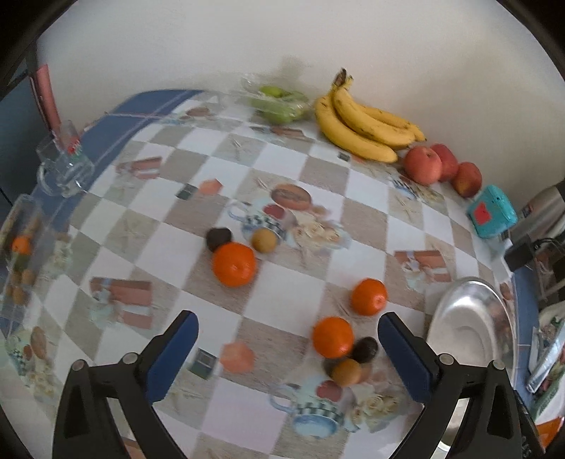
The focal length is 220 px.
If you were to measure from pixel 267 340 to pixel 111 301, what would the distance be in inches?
6.78

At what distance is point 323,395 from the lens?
0.163m

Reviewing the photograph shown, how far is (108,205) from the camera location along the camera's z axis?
0.226 meters

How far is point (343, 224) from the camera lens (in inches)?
10.09

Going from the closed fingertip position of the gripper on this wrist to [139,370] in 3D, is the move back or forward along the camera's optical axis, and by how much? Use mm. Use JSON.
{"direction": "back", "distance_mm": 74}

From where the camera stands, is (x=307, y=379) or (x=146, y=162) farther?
(x=146, y=162)

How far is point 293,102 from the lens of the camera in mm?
310

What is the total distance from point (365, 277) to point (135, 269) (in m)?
0.254

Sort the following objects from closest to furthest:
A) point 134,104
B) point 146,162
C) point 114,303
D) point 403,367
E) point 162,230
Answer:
point 403,367, point 114,303, point 162,230, point 146,162, point 134,104

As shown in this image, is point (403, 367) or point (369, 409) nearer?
point (403, 367)

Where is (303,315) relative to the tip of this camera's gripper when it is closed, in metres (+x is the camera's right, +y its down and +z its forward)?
(0.016, 0.029, 0.069)

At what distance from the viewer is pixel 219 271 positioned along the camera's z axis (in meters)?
0.182

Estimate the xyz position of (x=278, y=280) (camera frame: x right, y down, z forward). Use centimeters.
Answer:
(-0.8, 3.2, 21.3)

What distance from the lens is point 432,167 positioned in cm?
28.7

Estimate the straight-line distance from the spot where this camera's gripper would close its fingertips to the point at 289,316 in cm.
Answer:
7.4

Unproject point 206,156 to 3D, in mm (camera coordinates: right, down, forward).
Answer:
(-117, -135, 283)

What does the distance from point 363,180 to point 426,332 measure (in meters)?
0.228

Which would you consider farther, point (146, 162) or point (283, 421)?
point (146, 162)

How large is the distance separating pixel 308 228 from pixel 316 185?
2.84 inches

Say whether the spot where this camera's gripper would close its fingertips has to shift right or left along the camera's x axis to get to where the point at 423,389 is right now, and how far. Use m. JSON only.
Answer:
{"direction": "right", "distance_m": 0.053}

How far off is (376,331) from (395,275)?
0.239 feet

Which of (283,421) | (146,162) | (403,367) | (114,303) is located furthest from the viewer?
(146,162)

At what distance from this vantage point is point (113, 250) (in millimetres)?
198

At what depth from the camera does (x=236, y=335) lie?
0.181 meters

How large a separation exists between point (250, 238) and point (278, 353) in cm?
12.2

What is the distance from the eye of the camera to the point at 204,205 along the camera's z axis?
0.244 m

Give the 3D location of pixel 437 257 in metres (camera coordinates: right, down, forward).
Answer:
(0.215, 0.012, 0.255)
